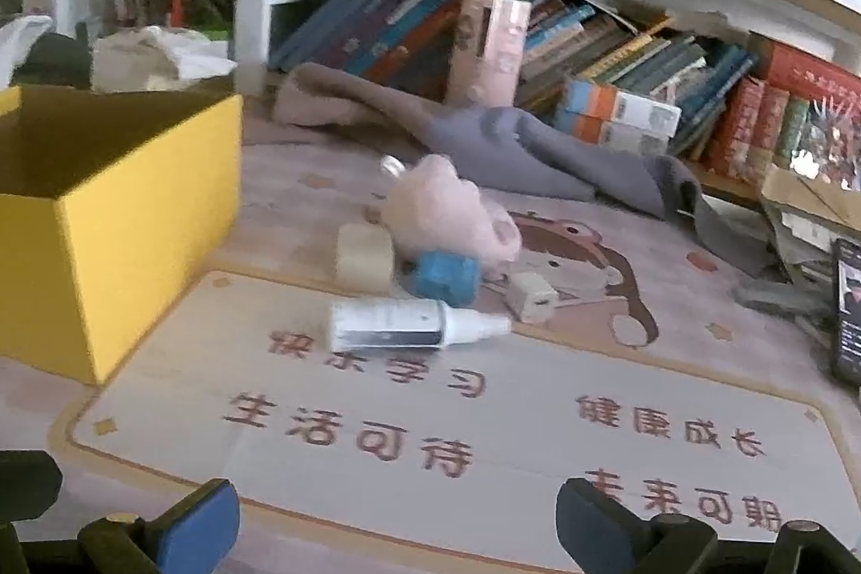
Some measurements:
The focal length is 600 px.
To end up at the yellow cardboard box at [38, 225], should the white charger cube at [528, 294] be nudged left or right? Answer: left
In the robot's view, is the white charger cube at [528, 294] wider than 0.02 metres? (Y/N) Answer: Y
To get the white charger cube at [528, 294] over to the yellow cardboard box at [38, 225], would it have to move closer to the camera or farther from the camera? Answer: closer
